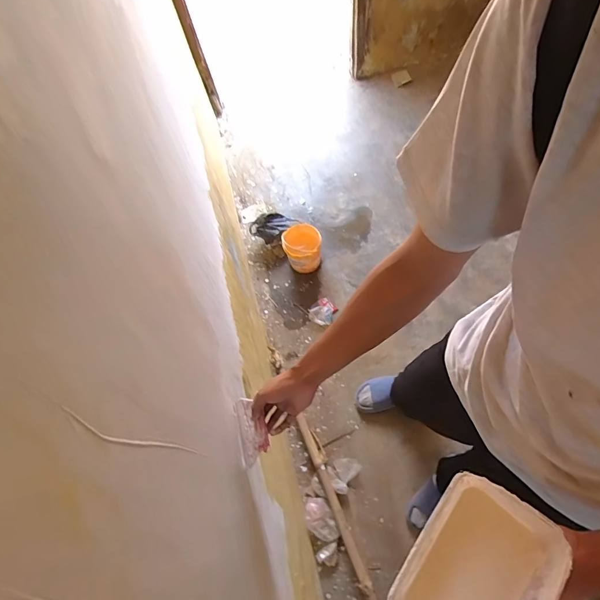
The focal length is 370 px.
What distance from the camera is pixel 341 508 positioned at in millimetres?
1186

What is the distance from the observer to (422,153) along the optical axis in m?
0.34

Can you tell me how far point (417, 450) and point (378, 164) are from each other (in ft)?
4.31

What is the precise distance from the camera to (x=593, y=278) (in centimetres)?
23.6

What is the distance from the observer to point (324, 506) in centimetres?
120.2

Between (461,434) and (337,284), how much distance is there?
0.74 meters

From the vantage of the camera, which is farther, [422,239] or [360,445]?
[360,445]

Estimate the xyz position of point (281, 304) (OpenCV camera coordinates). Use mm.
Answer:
(-73, 17, 1536)

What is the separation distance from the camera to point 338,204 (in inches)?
66.47

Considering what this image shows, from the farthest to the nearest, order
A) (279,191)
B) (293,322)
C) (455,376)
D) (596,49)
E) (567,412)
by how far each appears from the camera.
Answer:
1. (279,191)
2. (293,322)
3. (455,376)
4. (567,412)
5. (596,49)

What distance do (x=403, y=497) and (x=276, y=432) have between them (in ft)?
2.76

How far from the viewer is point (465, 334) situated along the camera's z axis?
0.53 metres

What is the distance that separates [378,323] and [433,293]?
0.08 meters

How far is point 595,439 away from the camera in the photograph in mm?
328

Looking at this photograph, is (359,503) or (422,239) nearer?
(422,239)

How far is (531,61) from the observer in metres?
0.20

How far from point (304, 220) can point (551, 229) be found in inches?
58.26

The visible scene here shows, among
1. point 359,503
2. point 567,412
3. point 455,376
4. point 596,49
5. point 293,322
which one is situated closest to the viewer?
point 596,49

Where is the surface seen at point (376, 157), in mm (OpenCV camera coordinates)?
(386, -708, 1852)

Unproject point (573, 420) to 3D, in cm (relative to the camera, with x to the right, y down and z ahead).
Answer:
(26.6, 11.7, 34.1)

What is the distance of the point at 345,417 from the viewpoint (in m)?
1.34

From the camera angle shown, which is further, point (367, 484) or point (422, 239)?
point (367, 484)

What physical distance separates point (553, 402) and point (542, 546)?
15.0cm
